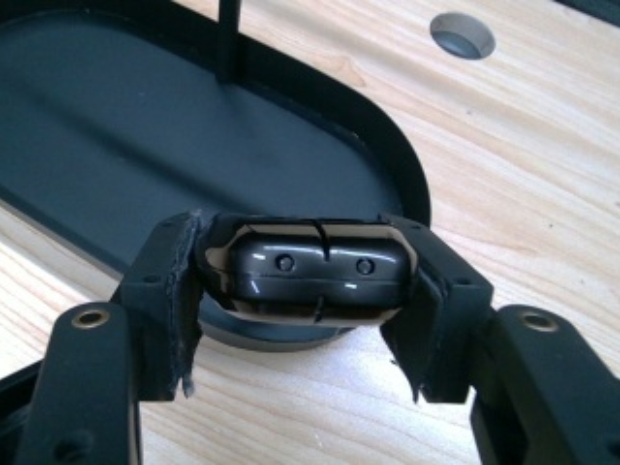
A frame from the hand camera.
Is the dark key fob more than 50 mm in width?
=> nope
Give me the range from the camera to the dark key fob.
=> Looks like 80 mm.
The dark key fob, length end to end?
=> around 41 mm
